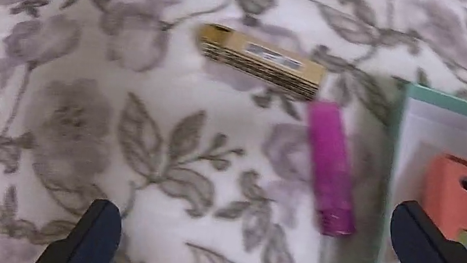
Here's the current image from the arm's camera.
the magenta stick width across: 2.3 cm.
the gold box width across: 2.3 cm.
approx. length of the gold box: 8.3 cm.
depth at the tray: 18.7 cm.
the magenta stick at column 331, row 166 → the tray at column 389, row 172 length: 3.4 cm.
